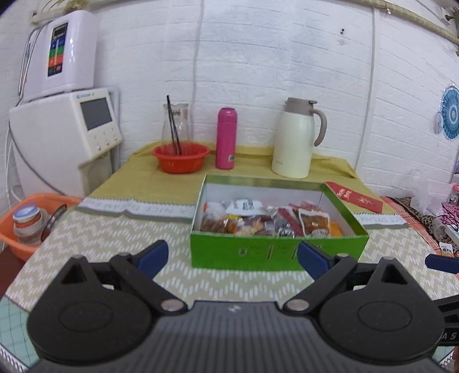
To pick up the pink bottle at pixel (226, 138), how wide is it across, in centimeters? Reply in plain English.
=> Side to side, the width of the pink bottle at pixel (226, 138) is about 6.2 centimeters.
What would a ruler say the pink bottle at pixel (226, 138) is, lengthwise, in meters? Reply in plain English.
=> The longest side of the pink bottle at pixel (226, 138) is approximately 0.202 meters.
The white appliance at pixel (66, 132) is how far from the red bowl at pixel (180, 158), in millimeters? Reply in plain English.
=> The real-world distance between the red bowl at pixel (180, 158) and the white appliance at pixel (66, 132) is approximately 377 millimeters.
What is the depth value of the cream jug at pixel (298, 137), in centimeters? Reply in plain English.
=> The range from the camera to the cream jug at pixel (298, 137) is 62.9 centimeters.
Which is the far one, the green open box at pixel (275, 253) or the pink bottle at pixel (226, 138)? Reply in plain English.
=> Of the green open box at pixel (275, 253) and the pink bottle at pixel (226, 138), the more remote from the camera is the pink bottle.
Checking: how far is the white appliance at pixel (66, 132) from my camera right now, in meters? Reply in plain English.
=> The range from the camera to the white appliance at pixel (66, 132) is 0.469 meters.
